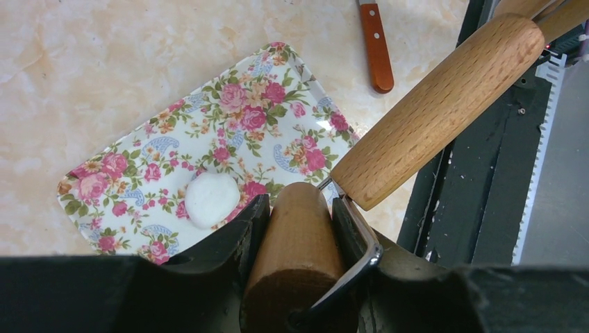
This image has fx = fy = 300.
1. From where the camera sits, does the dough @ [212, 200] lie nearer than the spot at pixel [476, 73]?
no
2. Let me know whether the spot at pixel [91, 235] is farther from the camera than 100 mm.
yes
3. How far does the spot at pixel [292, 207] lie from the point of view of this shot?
11 cm
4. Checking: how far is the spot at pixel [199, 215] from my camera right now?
31 cm
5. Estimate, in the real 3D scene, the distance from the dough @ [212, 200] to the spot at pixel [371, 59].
25 cm
